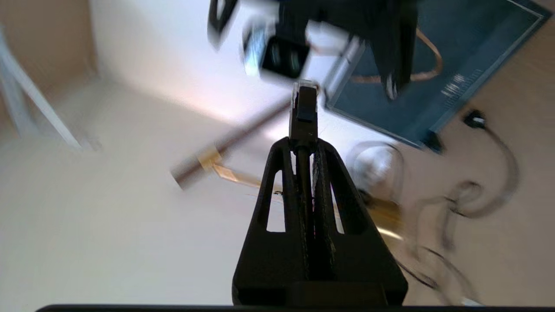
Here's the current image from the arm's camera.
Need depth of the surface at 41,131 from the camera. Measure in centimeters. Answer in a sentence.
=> The surface at 41,131 sits 59.4 cm from the camera.
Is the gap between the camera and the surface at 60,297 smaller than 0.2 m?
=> no
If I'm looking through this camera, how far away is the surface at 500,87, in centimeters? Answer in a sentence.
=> The surface at 500,87 appears at a camera distance of 49.8 cm.
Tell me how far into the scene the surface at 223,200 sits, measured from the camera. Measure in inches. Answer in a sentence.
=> The camera sees the surface at 223,200 at a depth of 25.4 in.
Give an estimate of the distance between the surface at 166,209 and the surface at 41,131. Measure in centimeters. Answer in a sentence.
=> A string stretched from the surface at 166,209 to the surface at 41,131 would measure 31.6 cm.
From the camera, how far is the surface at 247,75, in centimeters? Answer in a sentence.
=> The distance between the lens and the surface at 247,75 is 71.6 cm.
